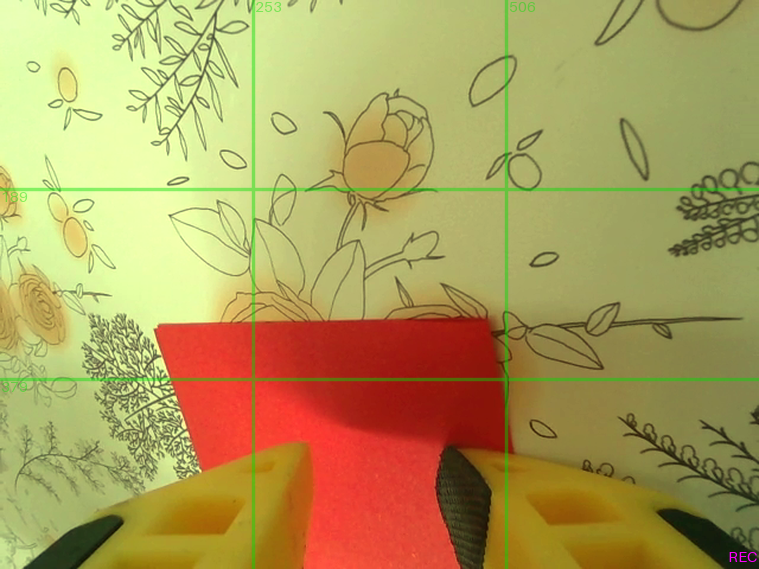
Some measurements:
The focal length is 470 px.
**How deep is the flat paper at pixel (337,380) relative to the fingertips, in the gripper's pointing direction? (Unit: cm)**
The flat paper at pixel (337,380) lies ahead of the gripper tips, along the gripper axis, by 1.1 centimeters.

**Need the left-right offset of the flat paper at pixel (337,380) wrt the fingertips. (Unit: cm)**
The horizontal offset in the image from the tool tip to the flat paper at pixel (337,380) is 1.1 centimeters to the left.

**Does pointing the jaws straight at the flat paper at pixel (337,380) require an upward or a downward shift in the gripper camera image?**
In the wrist camera frame, the gripper points at the flat paper at pixel (337,380) by going up.

